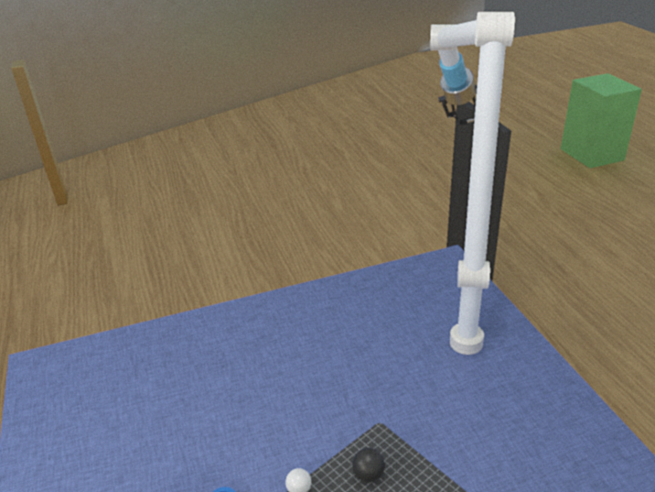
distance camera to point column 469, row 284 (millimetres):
1234
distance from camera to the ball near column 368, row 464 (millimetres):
1055
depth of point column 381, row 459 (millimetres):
1068
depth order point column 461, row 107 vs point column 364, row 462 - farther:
point column 461, row 107
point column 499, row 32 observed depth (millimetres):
1032
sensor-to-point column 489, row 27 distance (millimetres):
1032
